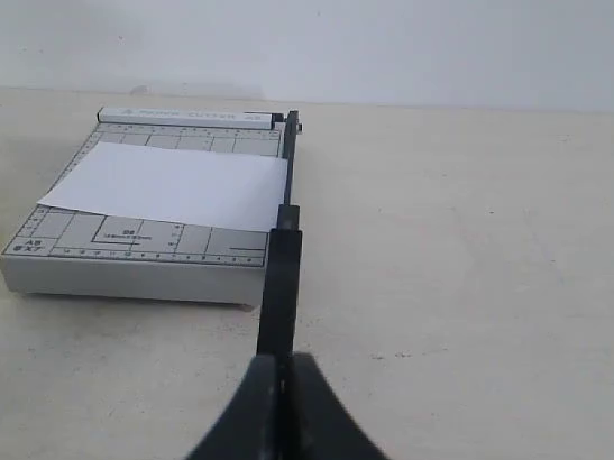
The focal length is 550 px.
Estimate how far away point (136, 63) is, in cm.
65.5
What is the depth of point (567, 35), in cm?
58.8
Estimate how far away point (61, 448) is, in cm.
29.5
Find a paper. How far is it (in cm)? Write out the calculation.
Position in the image: (234, 191)
Edge pixels: (68, 173), (282, 196)
Size in the image = √((282 − 68)² + (196 − 173)²) = 215 px
True size ≈ 17.4 cm
Distance from the camera = focal length × true size / size in the image = 550 × 17.4 / 215 = 44.5 cm
